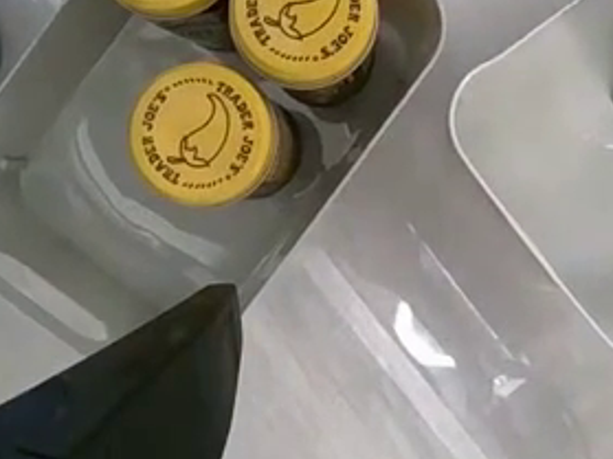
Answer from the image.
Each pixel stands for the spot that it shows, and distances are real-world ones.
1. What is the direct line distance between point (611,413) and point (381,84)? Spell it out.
Two hundred one millimetres.
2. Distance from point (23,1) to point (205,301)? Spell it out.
Three hundred nine millimetres.
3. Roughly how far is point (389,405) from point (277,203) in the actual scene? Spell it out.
One hundred fifteen millimetres.
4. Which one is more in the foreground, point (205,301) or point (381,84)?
Point (205,301).
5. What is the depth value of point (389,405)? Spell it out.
Three hundred fifty-eight millimetres.
